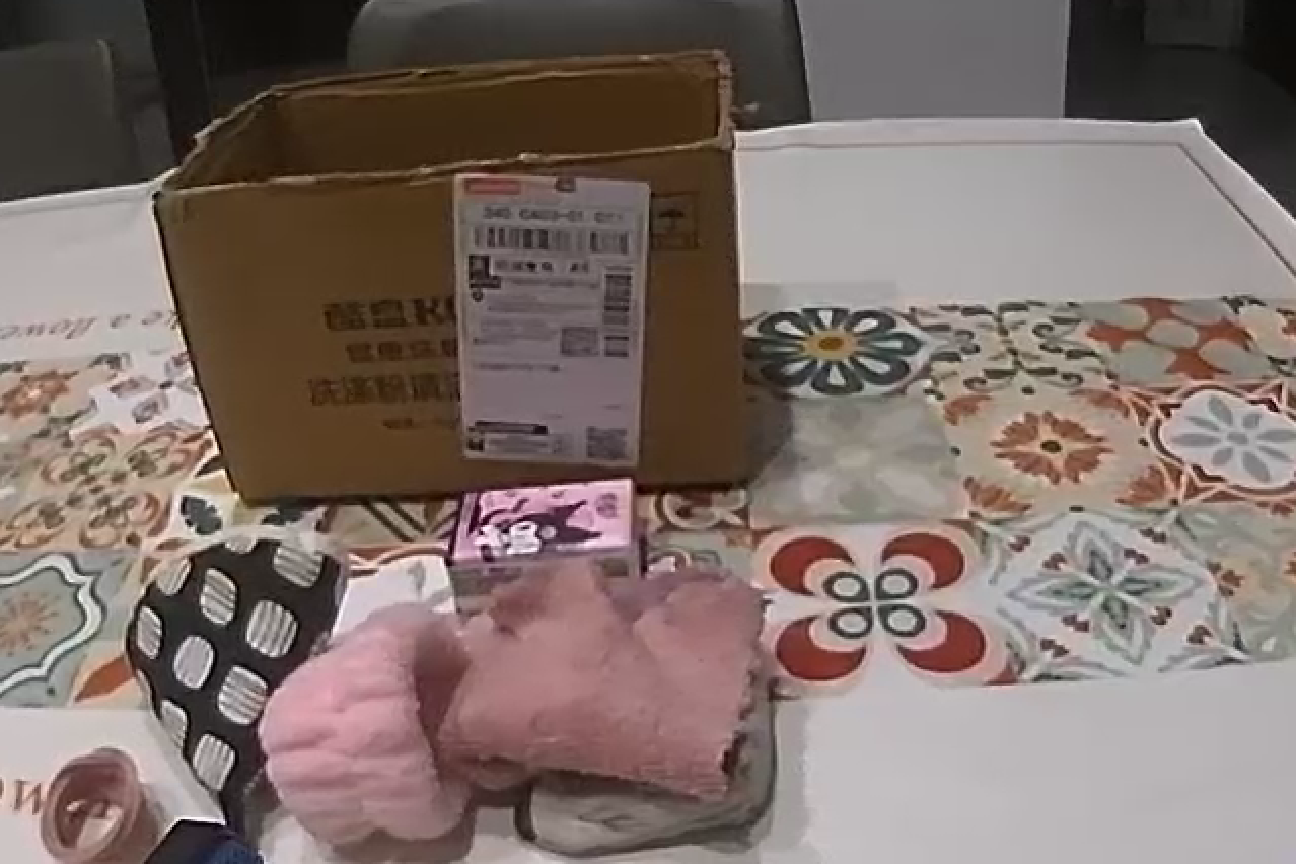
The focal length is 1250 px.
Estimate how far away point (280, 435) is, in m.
0.495
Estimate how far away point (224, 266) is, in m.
0.451
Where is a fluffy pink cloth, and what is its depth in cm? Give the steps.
Position in the image: (581, 678)
Edge pixels: (464, 666), (747, 688)
Size in the image = sqrt((747 - 464)^2 + (688 - 666)^2) = 284 px
Physical size: about 9.1 cm
Distance = focal length * physical size / size in the image = 1250 * 9.1 / 284 = 40.1 cm
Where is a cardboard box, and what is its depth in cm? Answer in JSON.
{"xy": [311, 211], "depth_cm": 44.1}
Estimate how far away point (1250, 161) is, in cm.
280.9
